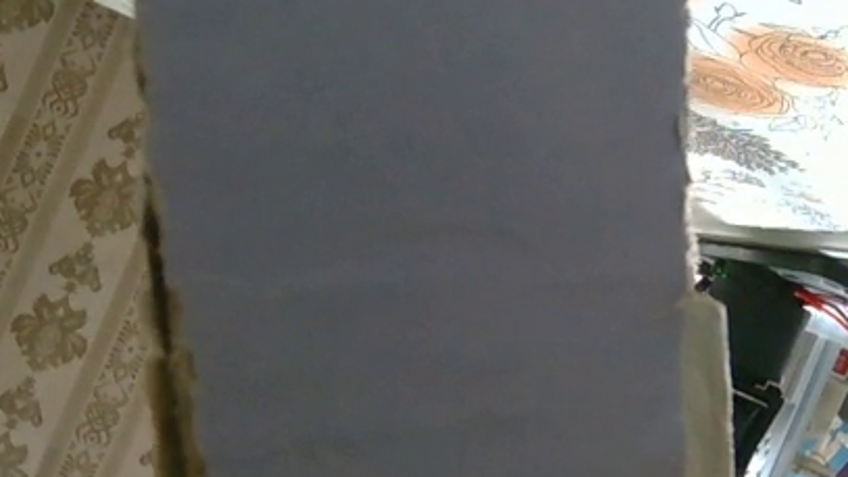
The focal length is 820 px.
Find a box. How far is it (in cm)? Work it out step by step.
Pixel: (417, 221)
Edge pixels: (161, 242), (686, 240)
Size in the image = √((686 - 161)² + (242 - 240)²) = 525 px
Actual size ≈ 3.3 cm
Depth = focal length · actual size / size in the image = 820 · 3.3 / 525 = 5.2 cm
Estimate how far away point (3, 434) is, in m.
0.737
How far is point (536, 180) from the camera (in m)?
0.051
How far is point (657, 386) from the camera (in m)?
0.053
